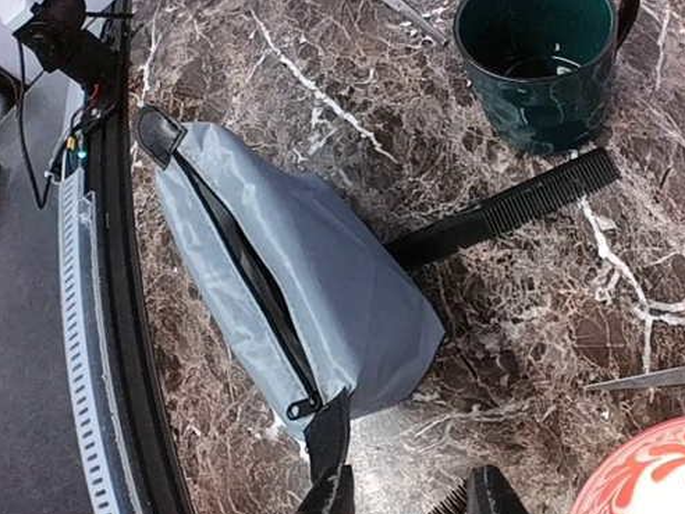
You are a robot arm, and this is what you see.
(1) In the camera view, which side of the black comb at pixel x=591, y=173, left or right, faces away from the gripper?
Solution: right
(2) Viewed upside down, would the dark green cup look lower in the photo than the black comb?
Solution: yes
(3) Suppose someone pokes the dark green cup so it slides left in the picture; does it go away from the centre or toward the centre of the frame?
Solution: toward the centre
